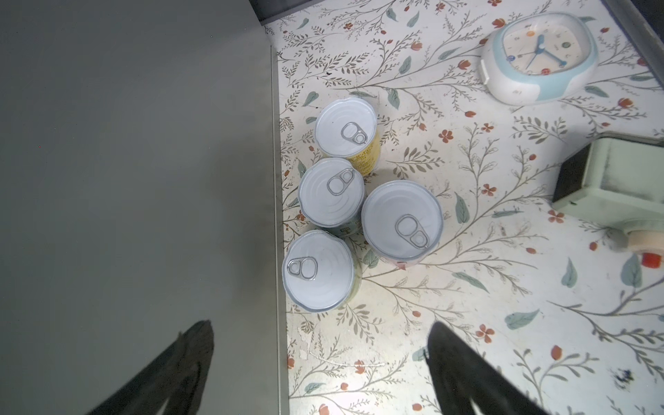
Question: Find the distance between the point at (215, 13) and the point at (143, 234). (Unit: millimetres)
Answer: 243 mm

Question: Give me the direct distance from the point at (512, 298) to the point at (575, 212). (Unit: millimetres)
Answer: 98 mm

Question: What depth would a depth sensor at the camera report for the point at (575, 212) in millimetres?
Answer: 224 mm

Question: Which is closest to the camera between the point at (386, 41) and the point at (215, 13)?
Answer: the point at (215, 13)

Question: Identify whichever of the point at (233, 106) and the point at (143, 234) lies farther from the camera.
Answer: the point at (233, 106)

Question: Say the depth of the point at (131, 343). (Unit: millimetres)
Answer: 123 mm

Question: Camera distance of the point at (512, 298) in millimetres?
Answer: 229 mm

